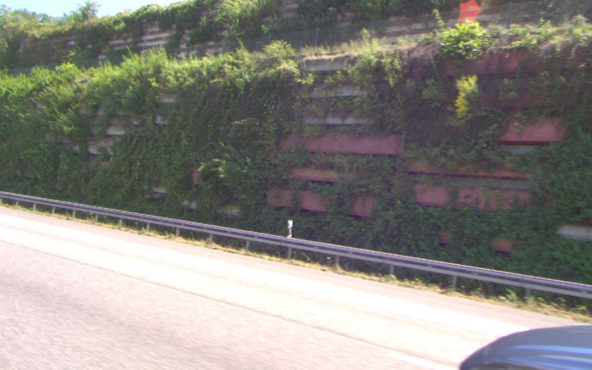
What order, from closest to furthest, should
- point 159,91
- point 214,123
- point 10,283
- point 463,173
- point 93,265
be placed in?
point 10,283, point 93,265, point 463,173, point 214,123, point 159,91

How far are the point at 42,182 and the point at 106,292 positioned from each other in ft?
94.4

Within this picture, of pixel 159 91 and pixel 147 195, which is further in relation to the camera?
pixel 159 91

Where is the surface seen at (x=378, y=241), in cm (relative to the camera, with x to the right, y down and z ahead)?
(307, 200, 1692)

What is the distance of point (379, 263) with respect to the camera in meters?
13.7

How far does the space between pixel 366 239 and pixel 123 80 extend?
19.2 metres

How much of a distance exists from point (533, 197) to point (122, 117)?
23.6 m

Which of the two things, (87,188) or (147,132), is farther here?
(87,188)

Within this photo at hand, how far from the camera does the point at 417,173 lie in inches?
689

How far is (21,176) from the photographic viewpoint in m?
34.6

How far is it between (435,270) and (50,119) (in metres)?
30.3

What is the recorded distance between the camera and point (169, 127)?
2659cm

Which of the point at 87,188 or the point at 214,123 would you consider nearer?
the point at 214,123

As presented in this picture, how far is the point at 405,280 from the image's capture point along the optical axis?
14009 mm

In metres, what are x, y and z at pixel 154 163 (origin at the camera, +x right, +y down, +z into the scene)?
(-7.49, -1.08, 26.19)

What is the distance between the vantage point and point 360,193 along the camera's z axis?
1843 cm

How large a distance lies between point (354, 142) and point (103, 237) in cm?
1003

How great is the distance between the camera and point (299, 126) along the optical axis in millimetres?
21108

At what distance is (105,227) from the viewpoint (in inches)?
858

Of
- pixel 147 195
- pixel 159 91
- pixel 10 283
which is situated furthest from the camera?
pixel 159 91

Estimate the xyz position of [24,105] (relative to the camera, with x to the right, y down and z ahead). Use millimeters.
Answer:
(-19920, -5544, 37613)

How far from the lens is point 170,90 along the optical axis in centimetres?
2717

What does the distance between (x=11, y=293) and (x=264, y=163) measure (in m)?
15.4
